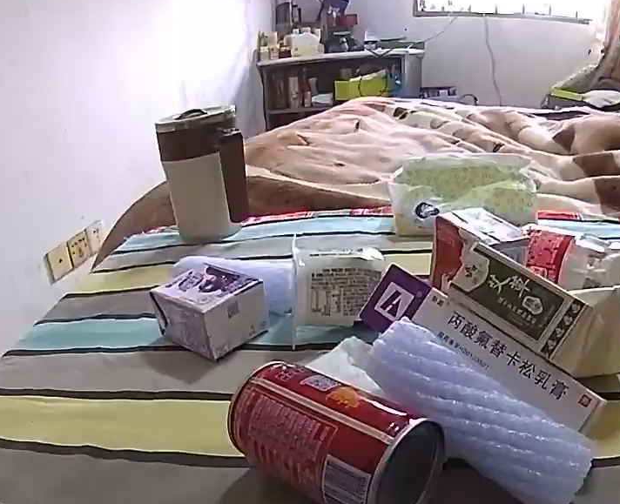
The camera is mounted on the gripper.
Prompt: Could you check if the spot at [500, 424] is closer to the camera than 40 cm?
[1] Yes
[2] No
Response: [1]

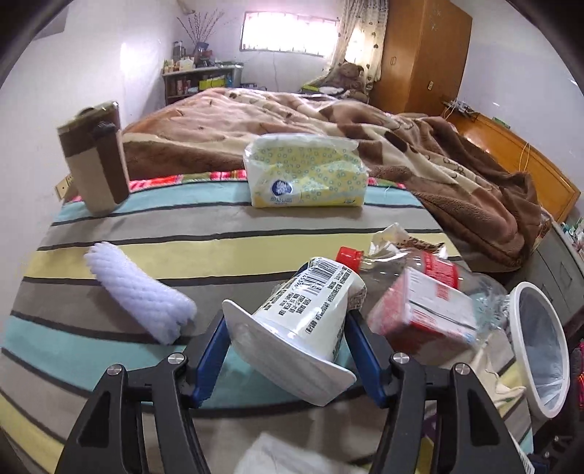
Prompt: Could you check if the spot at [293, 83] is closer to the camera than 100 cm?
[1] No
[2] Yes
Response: [1]

